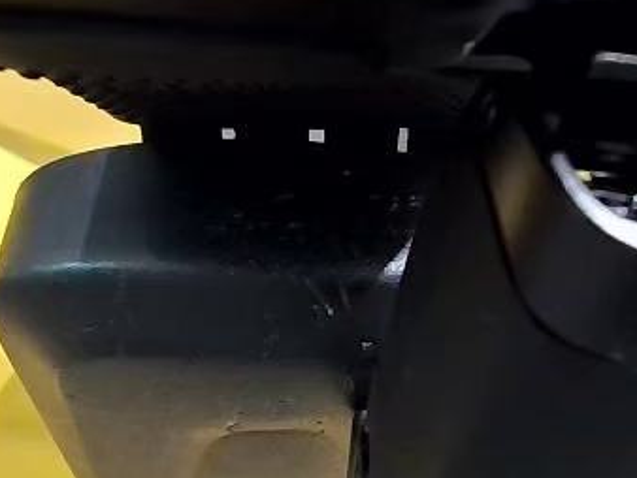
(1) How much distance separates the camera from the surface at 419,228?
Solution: 0.081 m
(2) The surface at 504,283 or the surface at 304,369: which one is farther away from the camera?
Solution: The surface at 304,369
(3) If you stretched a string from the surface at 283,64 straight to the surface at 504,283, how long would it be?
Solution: 0.036 m
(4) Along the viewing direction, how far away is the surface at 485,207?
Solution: 0.067 m
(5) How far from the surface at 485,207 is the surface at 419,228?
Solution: 0.015 m
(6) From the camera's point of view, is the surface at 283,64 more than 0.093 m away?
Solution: No
